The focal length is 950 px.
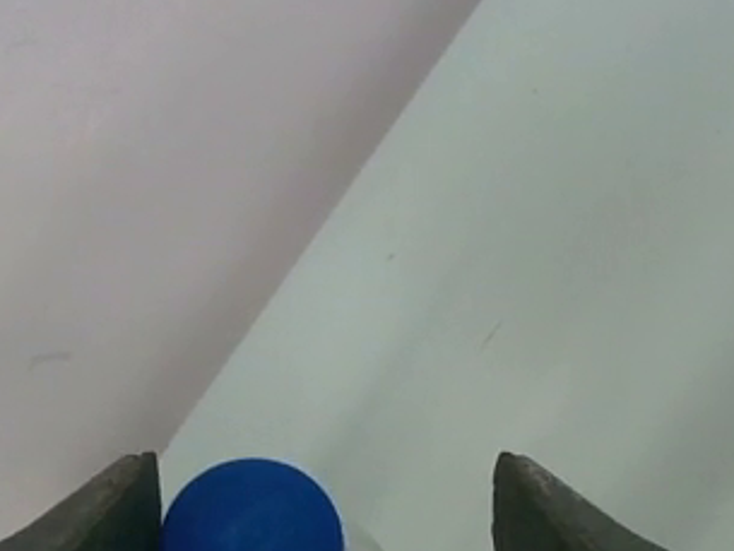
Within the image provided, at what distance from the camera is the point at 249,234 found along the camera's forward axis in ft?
2.903

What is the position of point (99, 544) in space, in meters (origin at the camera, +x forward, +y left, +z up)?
(0.107, 0.031, -0.032)

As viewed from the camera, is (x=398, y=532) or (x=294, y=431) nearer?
(x=398, y=532)

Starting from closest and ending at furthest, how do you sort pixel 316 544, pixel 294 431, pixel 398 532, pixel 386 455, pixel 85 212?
pixel 316 544 < pixel 398 532 < pixel 386 455 < pixel 294 431 < pixel 85 212

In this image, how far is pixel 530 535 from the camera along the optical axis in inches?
4.77

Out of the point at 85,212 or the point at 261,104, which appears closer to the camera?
the point at 85,212

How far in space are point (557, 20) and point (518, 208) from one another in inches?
7.02

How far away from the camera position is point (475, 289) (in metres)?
0.689

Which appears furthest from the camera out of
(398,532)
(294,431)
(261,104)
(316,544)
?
(261,104)

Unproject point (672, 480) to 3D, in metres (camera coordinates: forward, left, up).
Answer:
(0.516, -0.168, -0.113)

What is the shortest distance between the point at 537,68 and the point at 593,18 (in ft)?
0.180

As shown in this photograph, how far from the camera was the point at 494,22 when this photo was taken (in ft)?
2.739

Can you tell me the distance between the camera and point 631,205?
634 millimetres

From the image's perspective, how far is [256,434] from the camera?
2.526 feet

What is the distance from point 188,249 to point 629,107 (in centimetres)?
39.8

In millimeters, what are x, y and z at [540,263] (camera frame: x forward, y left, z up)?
(661, -119, 7)

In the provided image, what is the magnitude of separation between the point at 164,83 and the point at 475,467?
1.367 feet

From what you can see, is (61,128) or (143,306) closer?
(61,128)

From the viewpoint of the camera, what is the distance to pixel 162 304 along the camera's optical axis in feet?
2.816

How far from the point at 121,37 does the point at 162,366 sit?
0.980 feet

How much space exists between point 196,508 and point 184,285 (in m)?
0.737

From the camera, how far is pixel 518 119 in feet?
2.472

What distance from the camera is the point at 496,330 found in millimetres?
656
